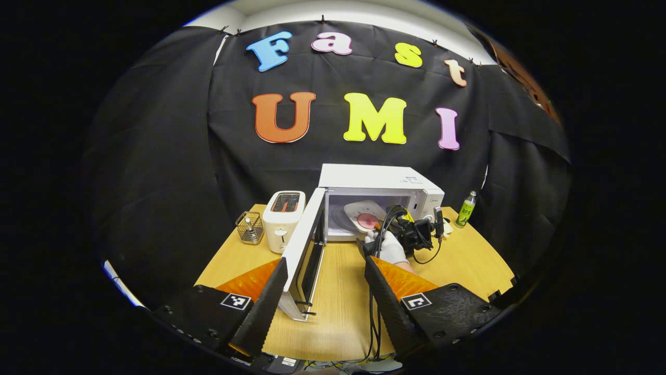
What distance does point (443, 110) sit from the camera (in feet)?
2.277

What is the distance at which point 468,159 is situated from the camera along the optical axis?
0.785 m

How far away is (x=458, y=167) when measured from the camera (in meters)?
0.812

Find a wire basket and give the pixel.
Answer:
(250, 227)

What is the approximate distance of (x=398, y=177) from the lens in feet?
1.848

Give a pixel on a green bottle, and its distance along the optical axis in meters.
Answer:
(466, 209), 0.558 meters

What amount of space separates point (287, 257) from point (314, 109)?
746mm

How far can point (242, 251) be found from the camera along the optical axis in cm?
48.0

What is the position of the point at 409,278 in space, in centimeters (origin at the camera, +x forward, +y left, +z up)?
(9.7, -5.8, -7.4)

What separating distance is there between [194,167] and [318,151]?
62.4 centimetres

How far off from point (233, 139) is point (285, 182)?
1.239 ft

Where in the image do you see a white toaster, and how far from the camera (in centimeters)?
(282, 219), 44.7 centimeters

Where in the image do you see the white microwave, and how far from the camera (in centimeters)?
[380, 179], 52.9 centimeters

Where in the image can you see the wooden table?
(468,255)

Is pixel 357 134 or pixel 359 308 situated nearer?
pixel 359 308

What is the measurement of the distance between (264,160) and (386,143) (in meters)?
0.633

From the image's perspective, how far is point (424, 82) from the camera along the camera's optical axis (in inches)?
25.36

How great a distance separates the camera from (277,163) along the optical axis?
782mm

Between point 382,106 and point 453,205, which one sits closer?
point 382,106

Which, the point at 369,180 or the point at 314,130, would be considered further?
the point at 314,130

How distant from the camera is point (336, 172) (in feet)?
1.963

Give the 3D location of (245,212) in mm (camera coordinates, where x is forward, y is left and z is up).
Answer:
(561, 319, -93)
